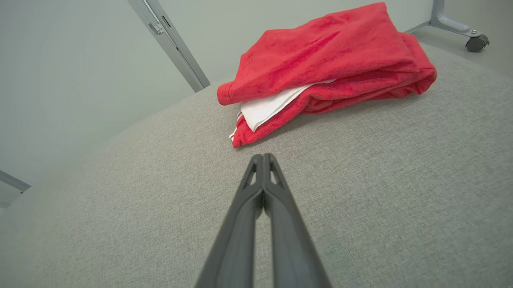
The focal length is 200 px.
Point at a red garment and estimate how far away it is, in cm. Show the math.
Pixel: (324, 67)
Opposite edges: (217, 99), (417, 41)
Span in the image = √((417 - 217)² + (99 - 41)²) = 208 px
Physical span ≈ 21.6 cm
Depth = focal length × physical span / span in the image = 200 × 21.6 / 208 = 20.8 cm
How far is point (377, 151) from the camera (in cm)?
17.4
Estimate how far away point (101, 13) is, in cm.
53.2
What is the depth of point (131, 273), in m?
0.192
